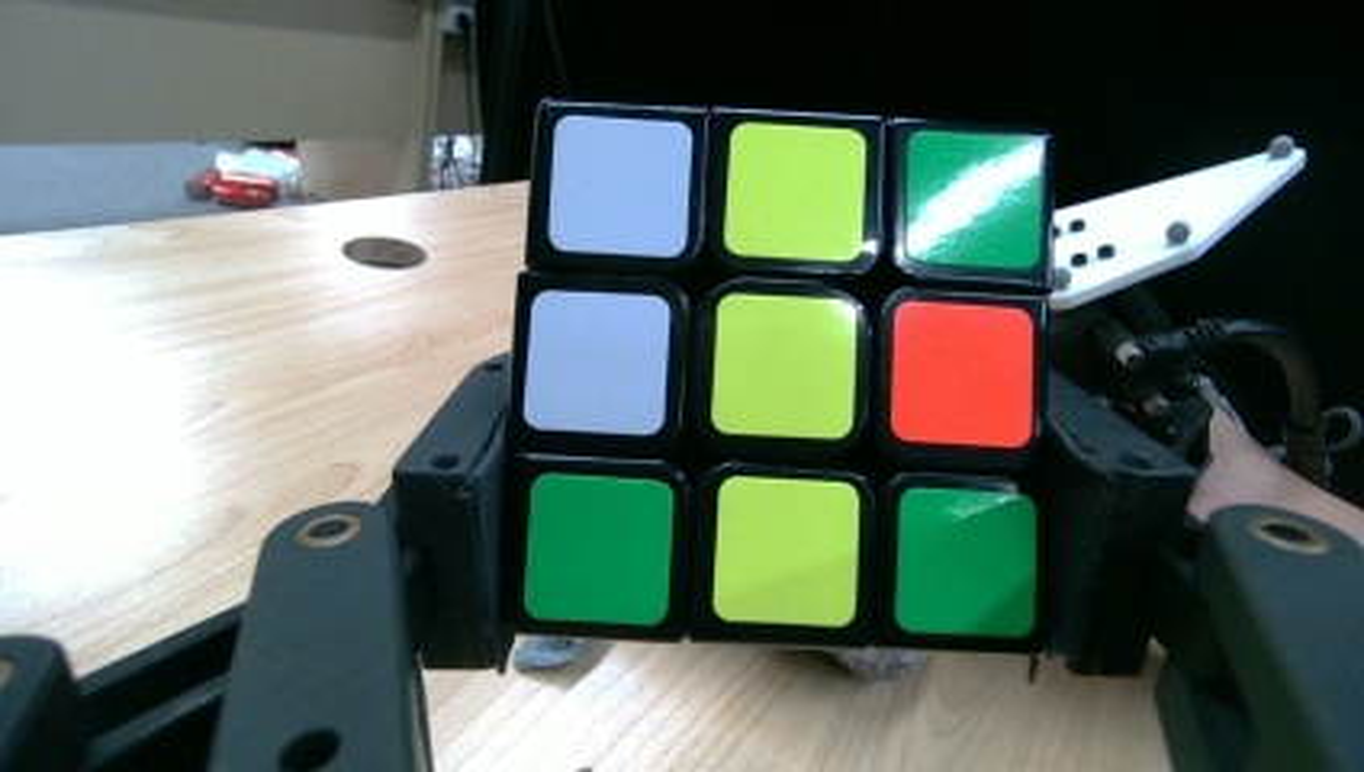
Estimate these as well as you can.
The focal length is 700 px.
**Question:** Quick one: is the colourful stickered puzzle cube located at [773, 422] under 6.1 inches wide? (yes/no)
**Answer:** yes

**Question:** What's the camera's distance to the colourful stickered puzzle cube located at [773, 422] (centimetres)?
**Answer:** 8.3 centimetres

